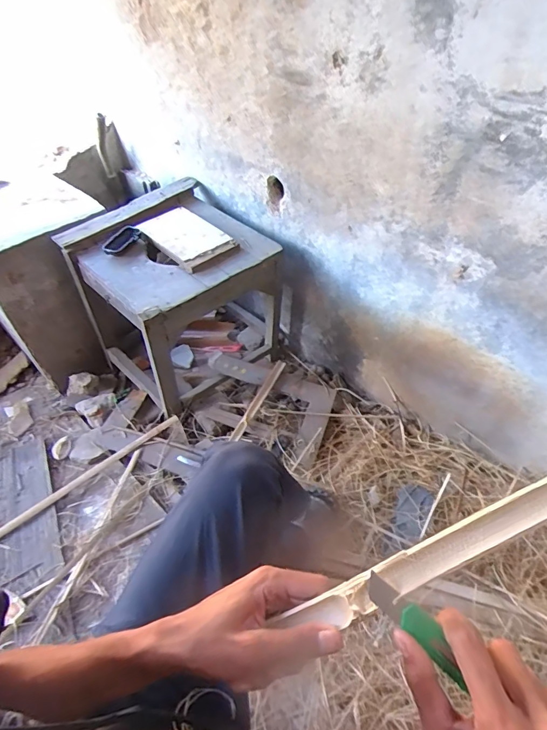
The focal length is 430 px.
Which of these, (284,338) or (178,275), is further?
(284,338)

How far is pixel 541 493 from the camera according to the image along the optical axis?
0.297m

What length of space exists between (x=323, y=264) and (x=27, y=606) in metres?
1.049

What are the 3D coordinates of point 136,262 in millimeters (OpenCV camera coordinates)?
(-350, -262, 1088)

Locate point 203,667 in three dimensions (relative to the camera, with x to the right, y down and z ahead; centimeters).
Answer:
(-5.3, 22.8, 32.1)

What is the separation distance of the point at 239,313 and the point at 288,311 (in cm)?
20.3

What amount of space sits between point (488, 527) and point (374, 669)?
27.54 inches

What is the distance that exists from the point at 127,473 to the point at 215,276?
575 mm

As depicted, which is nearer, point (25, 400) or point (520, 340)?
point (520, 340)

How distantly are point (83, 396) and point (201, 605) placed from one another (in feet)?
3.631

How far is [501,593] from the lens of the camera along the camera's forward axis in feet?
2.760

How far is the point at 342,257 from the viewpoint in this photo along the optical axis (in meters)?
1.072

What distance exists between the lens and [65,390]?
53.80 inches

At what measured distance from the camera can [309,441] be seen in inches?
46.21

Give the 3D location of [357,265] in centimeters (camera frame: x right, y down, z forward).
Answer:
(20.6, -24.3, 104.3)

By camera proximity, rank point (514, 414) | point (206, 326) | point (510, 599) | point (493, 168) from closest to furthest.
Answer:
point (493, 168)
point (510, 599)
point (514, 414)
point (206, 326)

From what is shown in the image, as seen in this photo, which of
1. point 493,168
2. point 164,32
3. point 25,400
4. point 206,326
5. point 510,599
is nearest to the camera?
point 493,168

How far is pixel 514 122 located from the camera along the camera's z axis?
0.645m

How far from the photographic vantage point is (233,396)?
4.437 ft

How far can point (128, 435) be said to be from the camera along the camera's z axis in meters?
1.189

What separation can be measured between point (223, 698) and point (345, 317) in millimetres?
900

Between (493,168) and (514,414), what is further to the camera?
(514,414)

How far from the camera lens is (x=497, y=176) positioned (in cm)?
71.3
